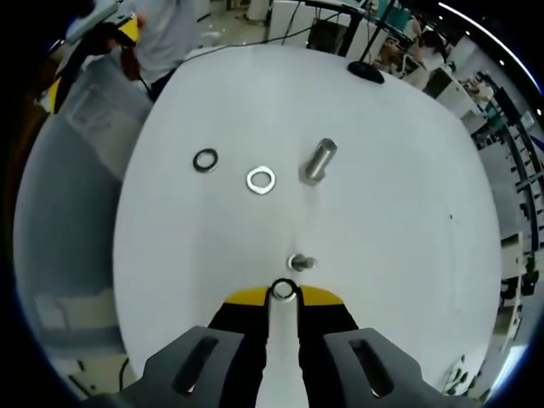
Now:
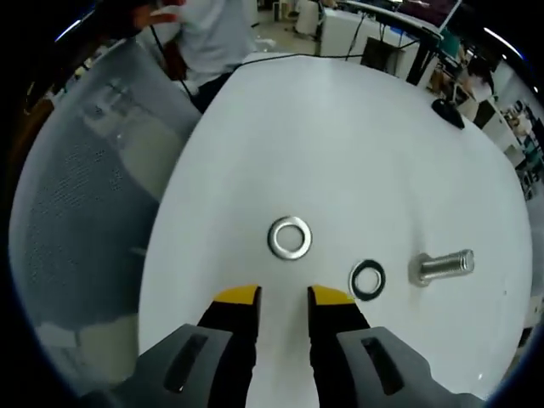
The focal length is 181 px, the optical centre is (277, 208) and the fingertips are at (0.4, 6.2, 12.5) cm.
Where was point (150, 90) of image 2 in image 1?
[117, 91]
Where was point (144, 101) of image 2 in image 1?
[113, 101]
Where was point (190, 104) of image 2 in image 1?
[147, 97]
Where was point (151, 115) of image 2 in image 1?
[120, 108]
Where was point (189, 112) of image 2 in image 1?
[146, 104]
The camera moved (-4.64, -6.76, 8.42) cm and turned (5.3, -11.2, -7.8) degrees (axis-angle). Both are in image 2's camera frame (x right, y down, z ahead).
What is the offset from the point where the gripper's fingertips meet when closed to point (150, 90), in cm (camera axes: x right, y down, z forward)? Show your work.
Same point in image 1: (117, 91)
Lens distortion: too large to triangulate
Depth ≈ 14.0 cm
Right of the camera ≈ -15.3 cm
Down from the camera ≈ -14.1 cm
Offset = (right, down, depth) − fingertips = (-15.3, -14.1, 14.0) − (0.4, 6.2, 12.5) = (-15.7, -20.3, 1.5) cm
Between the fingers? no
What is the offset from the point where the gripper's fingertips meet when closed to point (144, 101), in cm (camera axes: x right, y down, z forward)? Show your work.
Same point in image 1: (113, 101)
Lens distortion: too large to triangulate
Depth ≈ 14.1 cm
Right of the camera ≈ -15.8 cm
Down from the camera ≈ -12.6 cm
Offset = (right, down, depth) − fingertips = (-15.8, -12.6, 14.1) − (0.4, 6.2, 12.5) = (-16.2, -18.8, 1.6) cm
Between the fingers? no
